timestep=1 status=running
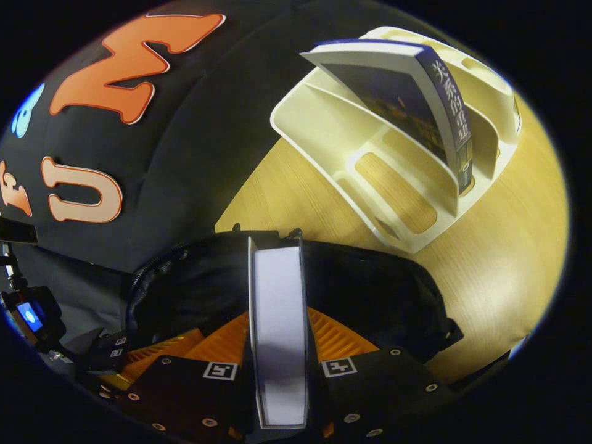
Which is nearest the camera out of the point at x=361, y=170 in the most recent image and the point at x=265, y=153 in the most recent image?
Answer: The point at x=361, y=170 in the most recent image is nearer.
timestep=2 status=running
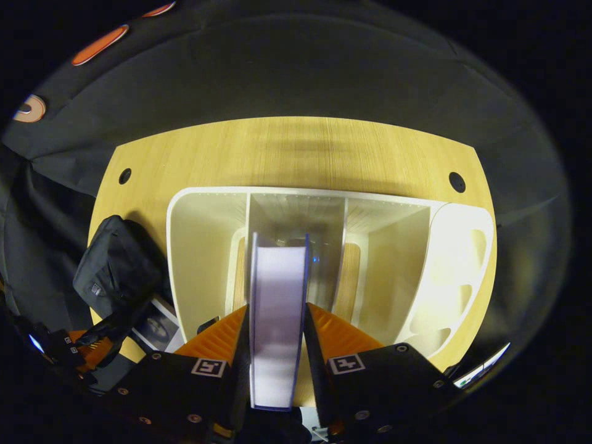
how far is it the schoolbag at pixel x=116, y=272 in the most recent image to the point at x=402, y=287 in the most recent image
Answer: 17.6 inches
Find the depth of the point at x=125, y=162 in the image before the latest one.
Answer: About 12.8 inches from the camera.
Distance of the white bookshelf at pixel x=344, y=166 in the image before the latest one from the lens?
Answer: I'd say 13.0 inches.
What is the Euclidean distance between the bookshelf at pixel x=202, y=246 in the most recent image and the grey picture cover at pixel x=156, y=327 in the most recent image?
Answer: That's roughly 10.0 inches.
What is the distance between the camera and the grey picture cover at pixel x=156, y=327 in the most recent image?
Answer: Around 10.3 inches.
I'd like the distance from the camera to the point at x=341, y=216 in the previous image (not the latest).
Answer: Around 13.7 inches.
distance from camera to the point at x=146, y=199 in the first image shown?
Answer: 17.9 inches, roughly.
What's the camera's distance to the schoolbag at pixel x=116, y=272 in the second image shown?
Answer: About 9.4 inches from the camera.
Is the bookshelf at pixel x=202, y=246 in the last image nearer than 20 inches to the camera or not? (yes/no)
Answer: yes
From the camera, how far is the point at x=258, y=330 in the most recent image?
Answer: 4.6 inches from the camera.
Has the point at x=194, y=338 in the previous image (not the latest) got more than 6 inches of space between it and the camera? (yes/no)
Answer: no
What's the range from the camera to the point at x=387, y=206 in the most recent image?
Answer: I'd say 6.1 inches.
